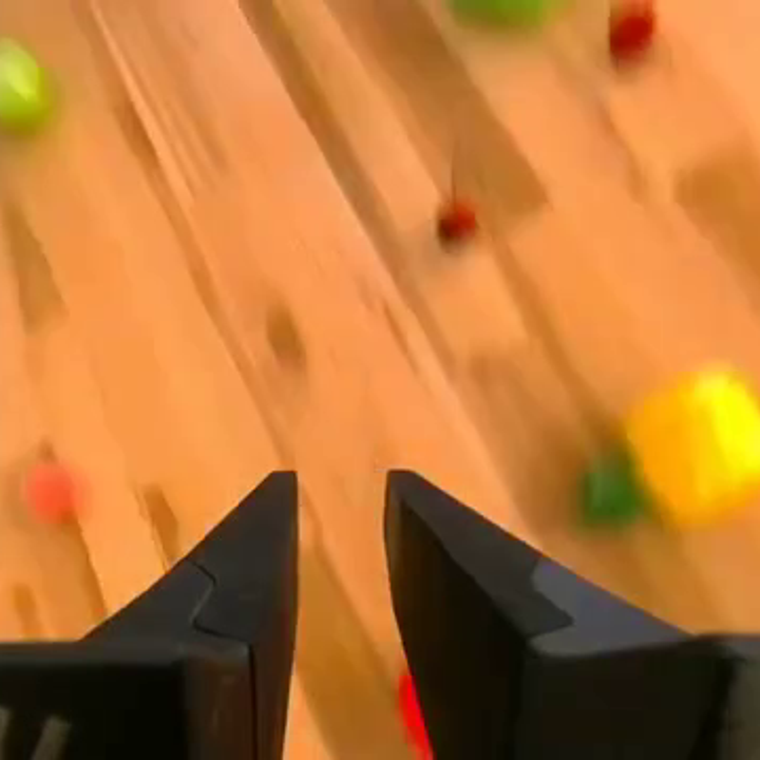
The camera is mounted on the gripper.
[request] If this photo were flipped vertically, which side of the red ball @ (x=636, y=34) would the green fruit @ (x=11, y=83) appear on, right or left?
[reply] Left.
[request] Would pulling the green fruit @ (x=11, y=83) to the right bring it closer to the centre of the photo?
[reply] Yes.
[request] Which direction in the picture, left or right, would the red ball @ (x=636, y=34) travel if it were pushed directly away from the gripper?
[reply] Right.
